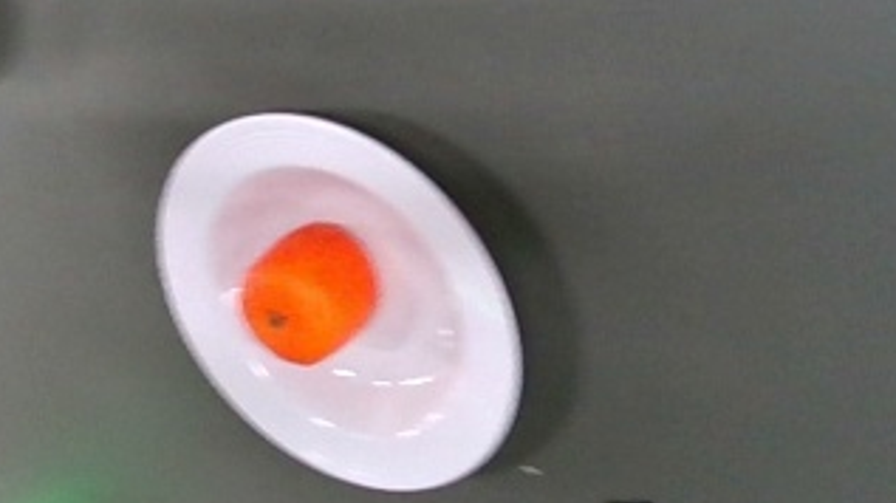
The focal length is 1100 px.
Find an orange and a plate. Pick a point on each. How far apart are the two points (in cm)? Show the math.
Orange: pixel (306, 289), depth: about 53.9 cm
Plate: pixel (450, 408), depth: about 55.3 cm
Offset in the image plane: about 9.5 cm
Depth offset = 55.3 - 53.9 = 1.4 cm
Distance = sqrt(offset in the image plane^2 + depth offset^2) = sqrt(9.5^2 + 1.4^2) = 9.6 cm
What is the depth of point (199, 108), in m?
0.609
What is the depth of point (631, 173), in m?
0.475
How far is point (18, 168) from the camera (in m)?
0.724
